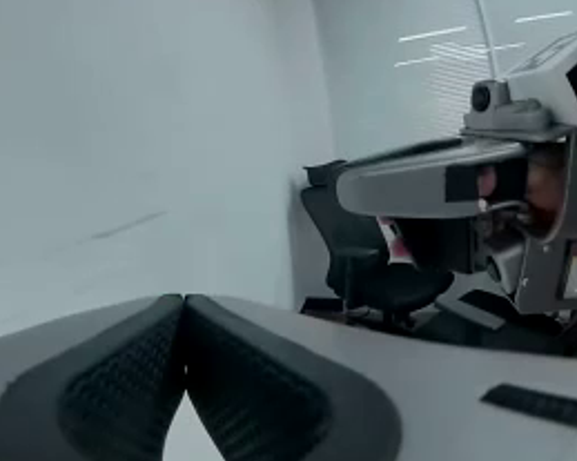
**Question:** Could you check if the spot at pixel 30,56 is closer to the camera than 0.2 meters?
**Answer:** no

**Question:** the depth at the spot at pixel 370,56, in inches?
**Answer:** ~78.2 inches

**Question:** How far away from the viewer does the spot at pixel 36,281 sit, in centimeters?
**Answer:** ~50.7 centimeters

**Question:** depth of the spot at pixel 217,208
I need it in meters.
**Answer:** ~1.169 meters

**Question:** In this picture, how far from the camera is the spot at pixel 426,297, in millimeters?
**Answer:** ~1714 millimeters

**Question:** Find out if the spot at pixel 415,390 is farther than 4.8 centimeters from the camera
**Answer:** yes

